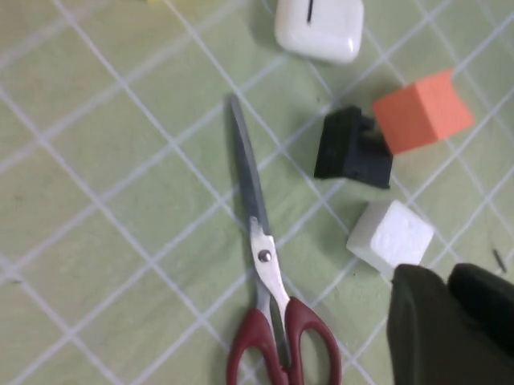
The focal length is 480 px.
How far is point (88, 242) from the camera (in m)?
0.236
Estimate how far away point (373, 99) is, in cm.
29.6
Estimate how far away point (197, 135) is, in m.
0.259
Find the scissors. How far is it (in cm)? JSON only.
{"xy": [269, 297], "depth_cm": 25.7}
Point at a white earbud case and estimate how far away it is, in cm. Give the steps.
Location: (318, 28)
Edge pixels: (275, 32), (361, 32)
Apparent size = 361 - 275 = 86 px
Real size: about 4.9 cm
Distance from the camera = focal length * real size / apparent size = 480 * 4.9 / 86 = 27.3 cm
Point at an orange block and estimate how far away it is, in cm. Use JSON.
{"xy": [419, 111], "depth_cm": 24.5}
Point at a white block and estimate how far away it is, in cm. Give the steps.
Location: (391, 236)
Edge pixels: (361, 215), (420, 261)
Apparent size = sqrt((420 - 361)^2 + (261 - 215)^2) = 75 px
Real size: about 4.0 cm
Distance from the camera = focal length * real size / apparent size = 480 * 4.0 / 75 = 25.6 cm
